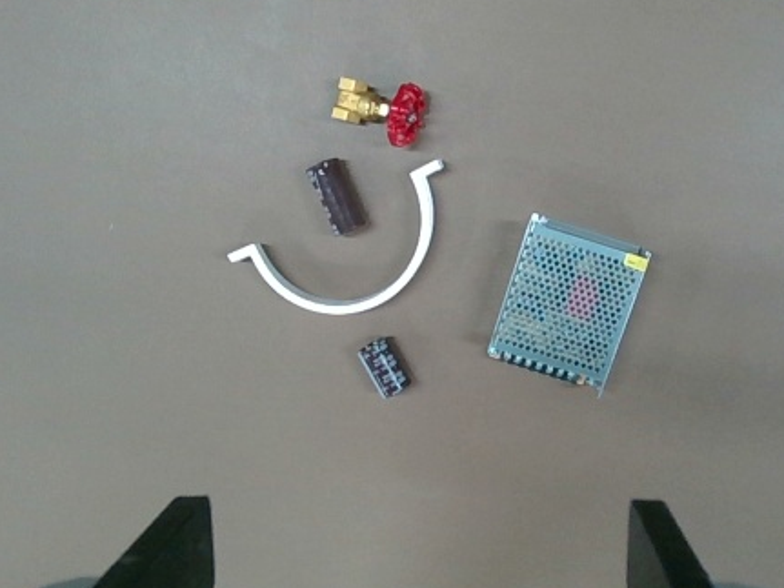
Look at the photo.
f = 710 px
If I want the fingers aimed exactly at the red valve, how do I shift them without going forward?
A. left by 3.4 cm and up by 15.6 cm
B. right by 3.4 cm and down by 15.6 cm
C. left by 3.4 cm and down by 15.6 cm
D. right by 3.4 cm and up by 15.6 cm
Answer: A. left by 3.4 cm and up by 15.6 cm
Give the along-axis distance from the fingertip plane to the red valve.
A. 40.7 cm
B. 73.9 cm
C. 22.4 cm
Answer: A. 40.7 cm
